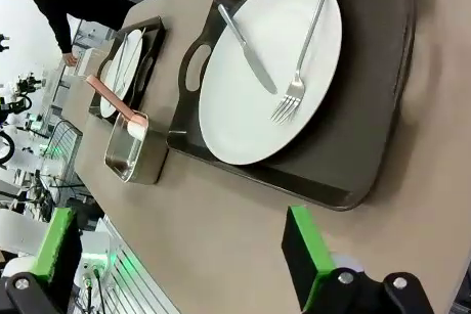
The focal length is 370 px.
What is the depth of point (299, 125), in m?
0.381
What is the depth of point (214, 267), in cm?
44.2
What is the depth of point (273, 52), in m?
0.473
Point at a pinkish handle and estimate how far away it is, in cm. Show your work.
Position in the image: (92, 79)
Edges: (88, 76), (133, 118)
Size in pixels = √((133 − 88)² + (118 − 76)²) = 62 px
Real size ≈ 11.2 cm
Distance from the camera = focal length × real size / size in pixels = 370 × 11.2 / 62 = 66.8 cm
